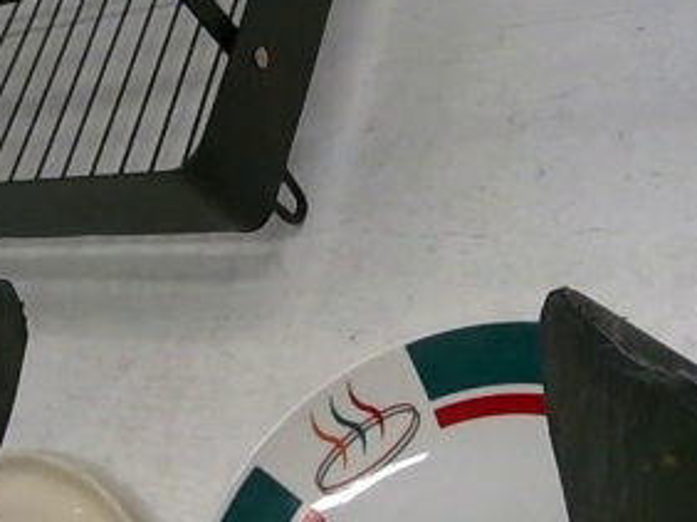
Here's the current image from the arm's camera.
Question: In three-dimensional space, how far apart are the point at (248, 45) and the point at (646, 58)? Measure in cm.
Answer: 14.7cm

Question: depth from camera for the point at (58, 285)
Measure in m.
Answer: 0.445m

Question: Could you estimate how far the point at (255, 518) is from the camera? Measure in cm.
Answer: 32.2cm

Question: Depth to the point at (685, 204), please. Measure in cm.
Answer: 32.3cm

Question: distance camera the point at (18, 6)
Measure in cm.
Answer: 55.8cm

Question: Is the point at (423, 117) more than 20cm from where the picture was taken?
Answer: yes

